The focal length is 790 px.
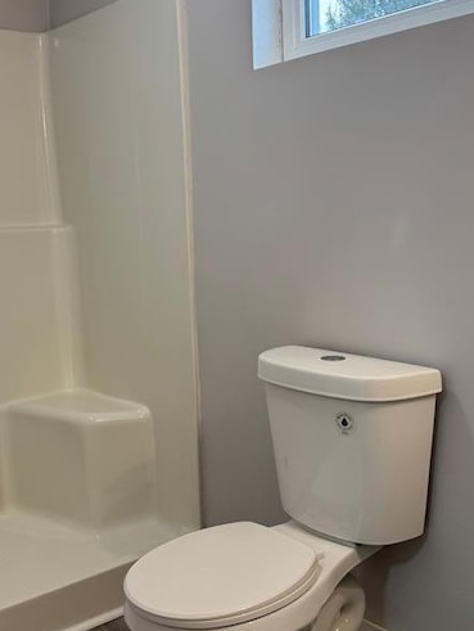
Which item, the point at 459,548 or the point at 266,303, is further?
the point at 266,303

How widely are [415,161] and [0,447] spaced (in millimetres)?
1762

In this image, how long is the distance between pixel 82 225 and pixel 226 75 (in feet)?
2.87

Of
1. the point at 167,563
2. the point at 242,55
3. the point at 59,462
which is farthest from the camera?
the point at 59,462

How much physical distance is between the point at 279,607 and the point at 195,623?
17 cm

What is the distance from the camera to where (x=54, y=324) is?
112 inches

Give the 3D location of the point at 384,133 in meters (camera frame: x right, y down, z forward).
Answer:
(0.32, -0.40, 1.77)

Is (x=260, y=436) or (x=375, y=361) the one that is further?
(x=260, y=436)

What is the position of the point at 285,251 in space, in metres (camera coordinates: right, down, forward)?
(0.12, -0.16, 2.04)

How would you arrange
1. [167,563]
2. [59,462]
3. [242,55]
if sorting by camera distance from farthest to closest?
[59,462] > [242,55] > [167,563]

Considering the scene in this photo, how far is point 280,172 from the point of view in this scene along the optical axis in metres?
2.02

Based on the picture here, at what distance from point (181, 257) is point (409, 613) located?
1.15 m

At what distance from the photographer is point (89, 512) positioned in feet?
8.23

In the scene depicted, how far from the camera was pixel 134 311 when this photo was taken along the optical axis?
2578 millimetres

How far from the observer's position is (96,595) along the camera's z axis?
7.31 feet

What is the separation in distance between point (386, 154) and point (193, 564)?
3.20 feet

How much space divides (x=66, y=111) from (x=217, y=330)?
104 centimetres

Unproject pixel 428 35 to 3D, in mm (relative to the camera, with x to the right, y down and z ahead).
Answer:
(388, -569, 1658)

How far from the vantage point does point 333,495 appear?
1732 millimetres

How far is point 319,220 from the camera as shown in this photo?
1941mm

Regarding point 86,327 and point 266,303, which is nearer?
point 266,303

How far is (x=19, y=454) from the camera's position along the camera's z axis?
8.87ft

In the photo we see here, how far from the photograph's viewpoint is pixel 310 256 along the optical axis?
198cm
